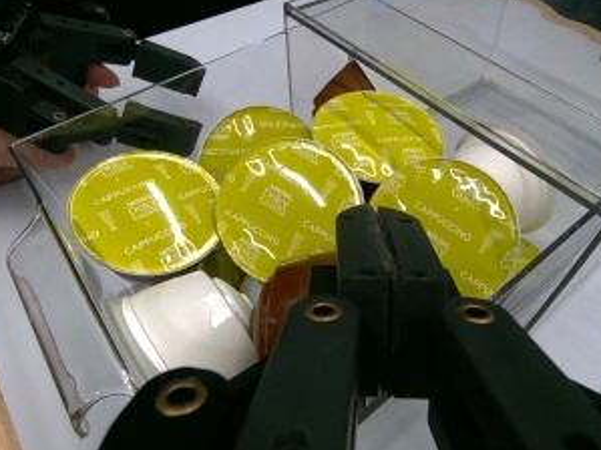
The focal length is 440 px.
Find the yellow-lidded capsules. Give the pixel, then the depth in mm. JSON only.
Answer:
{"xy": [286, 201], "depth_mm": 156}

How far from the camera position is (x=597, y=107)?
27.6 cm

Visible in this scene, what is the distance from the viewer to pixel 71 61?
250 millimetres

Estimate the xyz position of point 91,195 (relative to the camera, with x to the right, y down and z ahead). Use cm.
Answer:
(-7.1, -1.0, 15.6)

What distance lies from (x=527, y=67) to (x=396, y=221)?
0.876 ft

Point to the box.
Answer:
(555, 139)

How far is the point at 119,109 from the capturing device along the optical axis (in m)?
0.170

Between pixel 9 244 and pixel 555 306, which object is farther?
pixel 9 244

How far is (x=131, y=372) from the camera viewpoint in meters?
0.114

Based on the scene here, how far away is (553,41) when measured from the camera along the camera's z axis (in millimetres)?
280

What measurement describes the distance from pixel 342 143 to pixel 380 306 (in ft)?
0.324

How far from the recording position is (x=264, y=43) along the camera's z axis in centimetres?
19.0

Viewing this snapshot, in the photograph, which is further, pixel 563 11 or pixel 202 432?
pixel 563 11

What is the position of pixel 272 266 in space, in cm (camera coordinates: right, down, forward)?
(-0.9, 1.4, 15.5)

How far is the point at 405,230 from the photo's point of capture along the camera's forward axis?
102 mm

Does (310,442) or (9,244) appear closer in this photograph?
(310,442)

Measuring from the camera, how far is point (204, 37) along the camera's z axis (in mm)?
398

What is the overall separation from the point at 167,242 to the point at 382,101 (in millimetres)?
104

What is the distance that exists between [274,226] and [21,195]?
209mm
